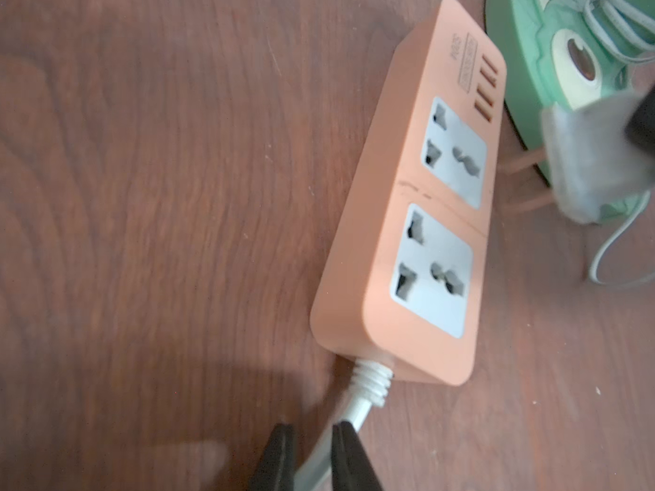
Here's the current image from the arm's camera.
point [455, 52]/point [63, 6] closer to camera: point [63, 6]
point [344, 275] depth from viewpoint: 10.2 centimetres
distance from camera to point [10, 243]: 7.2 centimetres
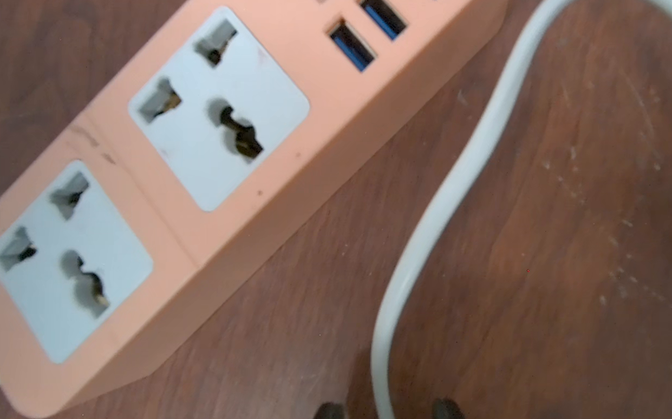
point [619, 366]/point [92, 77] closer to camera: point [619, 366]
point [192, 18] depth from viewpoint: 9.5 centimetres
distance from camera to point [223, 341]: 11.9 centimetres
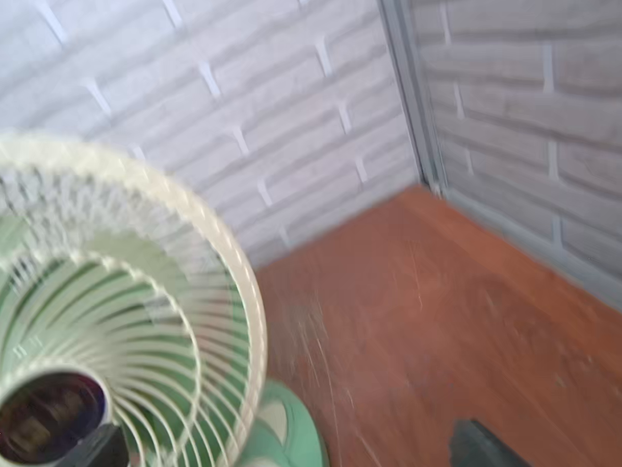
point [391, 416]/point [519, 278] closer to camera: point [391, 416]
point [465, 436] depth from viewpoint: 8.9 centimetres
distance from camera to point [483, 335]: 35.2 centimetres
